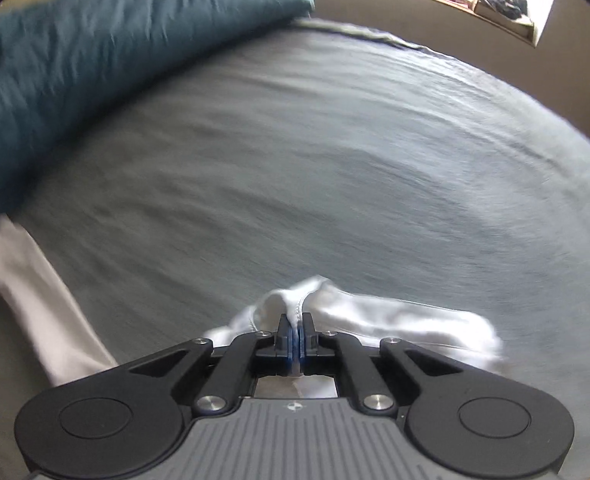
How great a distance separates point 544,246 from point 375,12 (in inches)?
54.23

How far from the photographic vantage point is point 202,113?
456 mm

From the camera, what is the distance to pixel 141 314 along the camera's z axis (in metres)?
0.271

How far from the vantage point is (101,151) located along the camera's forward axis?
41.7cm

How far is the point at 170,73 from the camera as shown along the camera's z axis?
21.63 inches

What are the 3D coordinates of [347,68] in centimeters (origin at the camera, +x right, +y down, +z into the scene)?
(11.7, -39.1, 56.0)

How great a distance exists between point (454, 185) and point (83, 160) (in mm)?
630

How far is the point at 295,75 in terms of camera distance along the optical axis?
1.743 ft

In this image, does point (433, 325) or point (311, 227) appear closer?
point (433, 325)

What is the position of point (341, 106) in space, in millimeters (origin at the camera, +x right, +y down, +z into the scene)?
(82, -239, 466)

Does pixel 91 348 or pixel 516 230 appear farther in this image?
pixel 516 230

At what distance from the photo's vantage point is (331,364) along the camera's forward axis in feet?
0.295

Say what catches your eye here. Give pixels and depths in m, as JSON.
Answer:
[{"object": "grey-blue bed sheet", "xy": [336, 161], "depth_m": 0.386}]

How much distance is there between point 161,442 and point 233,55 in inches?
30.09

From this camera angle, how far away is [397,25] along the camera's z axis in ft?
3.514

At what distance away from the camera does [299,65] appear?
22.10 inches

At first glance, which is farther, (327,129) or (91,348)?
(327,129)

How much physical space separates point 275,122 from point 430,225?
0.930 ft
